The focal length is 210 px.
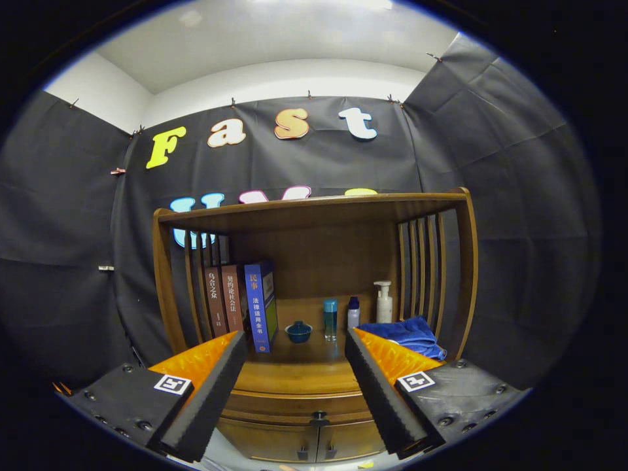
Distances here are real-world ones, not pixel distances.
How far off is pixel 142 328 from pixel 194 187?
1.07m

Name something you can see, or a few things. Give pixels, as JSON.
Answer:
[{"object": "countertop", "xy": [296, 376]}]

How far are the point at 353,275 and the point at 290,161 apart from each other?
2.180ft

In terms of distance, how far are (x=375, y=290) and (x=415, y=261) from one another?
184 millimetres

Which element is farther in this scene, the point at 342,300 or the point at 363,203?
the point at 342,300

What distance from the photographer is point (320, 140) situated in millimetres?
981

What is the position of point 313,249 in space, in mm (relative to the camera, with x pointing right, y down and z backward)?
(-3, 53, -713)

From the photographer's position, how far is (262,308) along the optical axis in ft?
1.63

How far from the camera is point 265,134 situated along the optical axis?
974 mm

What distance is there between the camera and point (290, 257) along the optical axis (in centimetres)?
71.1

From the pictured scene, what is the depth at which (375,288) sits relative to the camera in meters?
0.69

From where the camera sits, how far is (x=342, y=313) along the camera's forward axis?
0.69 m

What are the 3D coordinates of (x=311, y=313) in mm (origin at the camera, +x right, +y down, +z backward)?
(-6, 304, -693)

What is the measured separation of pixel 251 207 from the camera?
365 millimetres

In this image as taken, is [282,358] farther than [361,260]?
No

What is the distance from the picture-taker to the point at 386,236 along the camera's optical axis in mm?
712

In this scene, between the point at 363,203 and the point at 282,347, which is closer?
the point at 363,203

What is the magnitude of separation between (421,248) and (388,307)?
0.743ft
